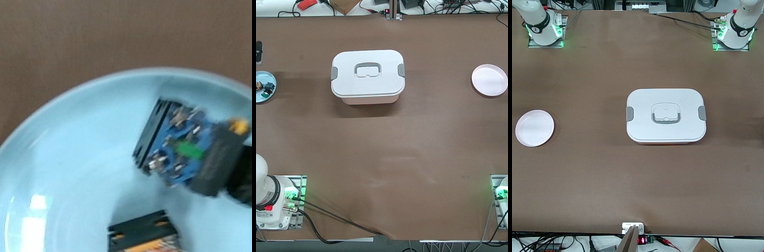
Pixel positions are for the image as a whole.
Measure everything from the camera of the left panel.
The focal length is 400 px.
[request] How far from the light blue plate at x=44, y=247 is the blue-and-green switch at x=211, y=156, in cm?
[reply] A string stretched from the blue-and-green switch at x=211, y=156 to the light blue plate at x=44, y=247 would measure 10.1 centimetres.
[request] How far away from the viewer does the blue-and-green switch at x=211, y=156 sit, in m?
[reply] The camera is separated from the blue-and-green switch at x=211, y=156 by 0.174 metres.
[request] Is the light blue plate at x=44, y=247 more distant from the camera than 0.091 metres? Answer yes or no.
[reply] Yes.
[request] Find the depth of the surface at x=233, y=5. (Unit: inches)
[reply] Measured from the camera, the surface at x=233, y=5 is 7.8 inches away.
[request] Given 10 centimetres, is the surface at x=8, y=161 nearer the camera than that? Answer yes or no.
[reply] No.
